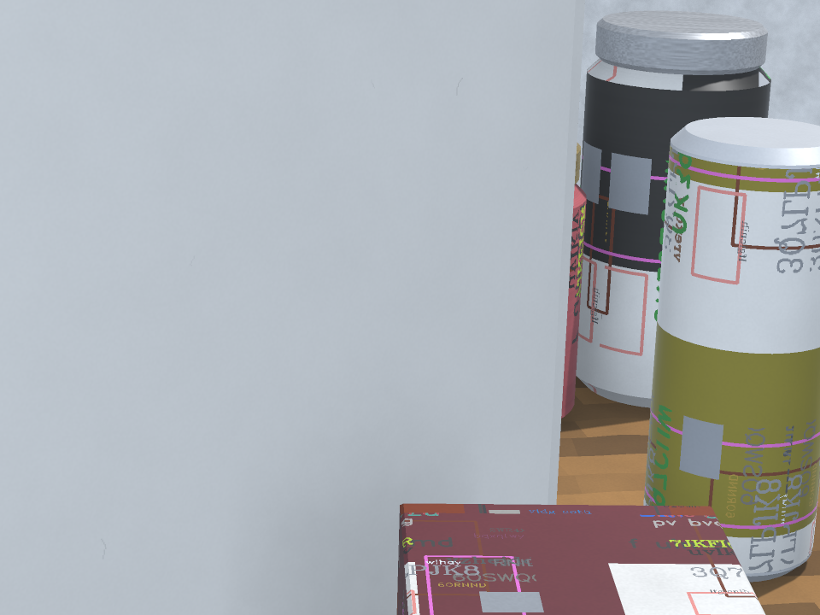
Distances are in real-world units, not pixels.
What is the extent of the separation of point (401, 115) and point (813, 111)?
114.75 inches

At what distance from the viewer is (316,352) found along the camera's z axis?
0.39 metres

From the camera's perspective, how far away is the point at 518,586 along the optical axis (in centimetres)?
35.2

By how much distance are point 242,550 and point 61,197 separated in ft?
0.32

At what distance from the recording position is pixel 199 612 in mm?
383

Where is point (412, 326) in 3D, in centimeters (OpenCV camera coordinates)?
(0.1, 0.5, 40.4)

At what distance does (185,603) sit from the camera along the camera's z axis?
1.246 ft

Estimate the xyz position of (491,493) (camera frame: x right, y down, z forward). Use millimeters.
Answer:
(21, 47, 436)

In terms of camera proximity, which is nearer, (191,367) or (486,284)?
(191,367)

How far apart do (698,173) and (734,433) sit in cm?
7.7

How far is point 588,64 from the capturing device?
3358mm

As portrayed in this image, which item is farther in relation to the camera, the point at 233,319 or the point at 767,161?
the point at 767,161

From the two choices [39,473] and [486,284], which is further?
[486,284]

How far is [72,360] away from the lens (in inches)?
13.58

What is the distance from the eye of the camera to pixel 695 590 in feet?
1.15

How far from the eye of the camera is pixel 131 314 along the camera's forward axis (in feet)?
1.15

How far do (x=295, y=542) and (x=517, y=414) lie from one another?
72mm
